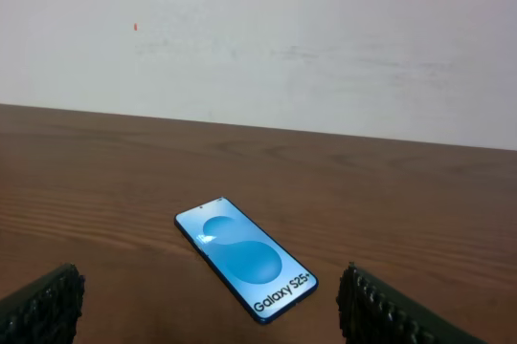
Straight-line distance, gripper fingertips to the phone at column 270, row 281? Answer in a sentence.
The gap between the jaw tips and the phone is about 20.9 centimeters.

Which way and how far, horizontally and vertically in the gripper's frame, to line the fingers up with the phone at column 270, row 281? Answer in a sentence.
To line the gripper up with the phone at column 270, row 281 in its own frame, it should move 5.2 centimeters to the right and 14.4 centimeters down.

